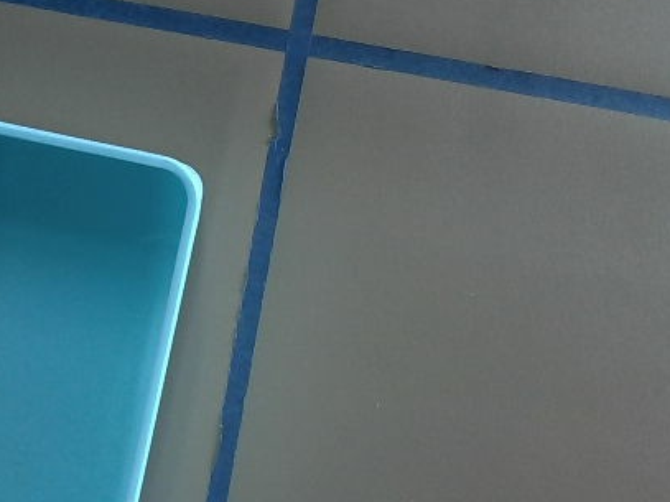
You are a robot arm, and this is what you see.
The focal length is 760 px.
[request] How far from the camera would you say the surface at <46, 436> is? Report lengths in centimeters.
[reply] approximately 36.2 centimeters
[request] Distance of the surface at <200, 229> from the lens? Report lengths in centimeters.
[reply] approximately 35.4 centimeters
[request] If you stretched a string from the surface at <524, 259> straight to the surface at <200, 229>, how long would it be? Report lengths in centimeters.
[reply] approximately 15.3 centimeters
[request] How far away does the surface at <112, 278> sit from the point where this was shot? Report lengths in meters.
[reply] approximately 0.353 meters
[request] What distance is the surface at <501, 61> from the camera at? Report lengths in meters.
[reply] approximately 0.351 meters
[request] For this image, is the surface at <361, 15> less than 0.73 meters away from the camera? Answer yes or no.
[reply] yes
